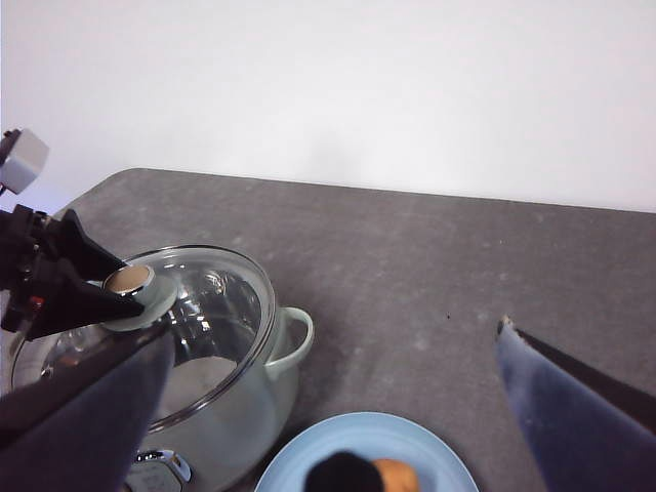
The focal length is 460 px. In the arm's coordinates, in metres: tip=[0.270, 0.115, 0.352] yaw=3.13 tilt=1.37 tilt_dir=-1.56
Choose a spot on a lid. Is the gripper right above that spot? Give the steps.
Lid: at (216, 309)
Where the gripper would land: below the image
Offset right in the image ≈ -0.153 m
Offset up in the image ≈ 0.299 m
Image right, in the arm's axes = (cos(yaw), sin(yaw)) = (cos(3.13), sin(3.13)) = (-1.000, 0.012)
Image up, in the arm's axes = (-sin(yaw), cos(yaw)) = (-0.012, -1.000)
Move = offset right * image right + offset up * image up = -0.153 * (-1.000, 0.012) + 0.299 * (-0.012, -1.000) = (0.149, -0.301) m
Goal = tip + move = (0.270, 0.115) + (0.149, -0.301) = (0.419, -0.186) m
Distance to move = sqrt(0.149^2 + (-0.301)^2) = 0.336 m
Lined up (within 0.02 m)? 0.336 >= 0.02, so no
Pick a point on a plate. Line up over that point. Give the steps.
Plate: at (309, 462)
Where the gripper would land: below the image
Offset right in the image ≈ -0.049 m
Offset up in the image ≈ 0.160 m
Image right, in the arm's axes = (cos(yaw), sin(yaw)) = (cos(3.13), sin(3.13)) = (-1.000, 0.012)
Image up, in the arm's axes = (-sin(yaw), cos(yaw)) = (-0.012, -1.000)
Move = offset right * image right + offset up * image up = -0.049 * (-1.000, 0.012) + 0.160 * (-0.012, -1.000) = (0.047, -0.161) m
Goal = tip + move = (0.270, 0.115) + (0.047, -0.161) = (0.317, -0.046) m
Distance to move = sqrt(0.047^2 + (-0.161)^2) = 0.168 m
Lined up before moving (within 0.02 m)? 0.168 >= 0.02, so no
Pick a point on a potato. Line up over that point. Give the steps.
Potato: at (395, 477)
Where the gripper would land: below the image
Offset right in the image ≈ 0.029 m
Offset up in the image ≈ 0.116 m
Image right, in the arm's axes = (cos(yaw), sin(yaw)) = (cos(3.13), sin(3.13)) = (-1.000, 0.012)
Image up, in the arm's axes = (-sin(yaw), cos(yaw)) = (-0.012, -1.000)
Move = offset right * image right + offset up * image up = 0.029 * (-1.000, 0.012) + 0.116 * (-0.012, -1.000) = (-0.030, -0.116) m
Goal = tip + move = (0.270, 0.115) + (-0.030, -0.116) = (0.240, -0.001) m
Distance to move = sqrt((-0.030)^2 + (-0.116)^2) = 0.120 m
Lined up before moving (within 0.02 m)? 0.120 >= 0.02, so no
